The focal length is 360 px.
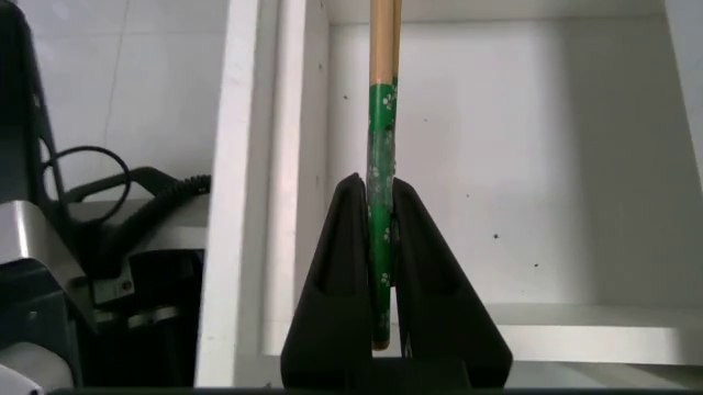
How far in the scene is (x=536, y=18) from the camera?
13.64 inches

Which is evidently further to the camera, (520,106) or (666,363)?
(520,106)

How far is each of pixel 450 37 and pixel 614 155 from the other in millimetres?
188

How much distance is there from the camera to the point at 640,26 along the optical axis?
0.331 metres

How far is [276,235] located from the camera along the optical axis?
0.205 meters

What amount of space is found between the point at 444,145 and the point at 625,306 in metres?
0.203

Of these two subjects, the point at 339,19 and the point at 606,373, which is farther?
the point at 339,19

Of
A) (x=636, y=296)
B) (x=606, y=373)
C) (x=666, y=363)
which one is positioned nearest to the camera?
(x=666, y=363)

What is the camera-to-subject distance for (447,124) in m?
0.337

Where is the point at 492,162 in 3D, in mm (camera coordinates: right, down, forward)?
(134, -34, 329)

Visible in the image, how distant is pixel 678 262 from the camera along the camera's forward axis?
0.977 ft

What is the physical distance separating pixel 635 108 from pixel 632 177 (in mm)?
66

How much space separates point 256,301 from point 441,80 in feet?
0.882

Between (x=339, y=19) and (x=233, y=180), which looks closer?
(x=233, y=180)

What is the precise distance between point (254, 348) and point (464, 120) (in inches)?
10.56

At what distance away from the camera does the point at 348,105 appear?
339 millimetres

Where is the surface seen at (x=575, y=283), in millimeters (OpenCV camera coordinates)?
(196, 73, 304)

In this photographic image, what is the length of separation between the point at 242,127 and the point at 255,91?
0.93 inches

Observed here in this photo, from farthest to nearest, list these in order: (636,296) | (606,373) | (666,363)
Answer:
(636,296), (606,373), (666,363)

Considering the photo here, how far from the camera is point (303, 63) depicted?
0.751ft

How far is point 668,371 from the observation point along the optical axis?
0.186 m

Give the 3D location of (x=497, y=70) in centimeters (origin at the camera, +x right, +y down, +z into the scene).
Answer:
(14.4, -12.5, 34.2)

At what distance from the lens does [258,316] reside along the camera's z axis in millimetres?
191
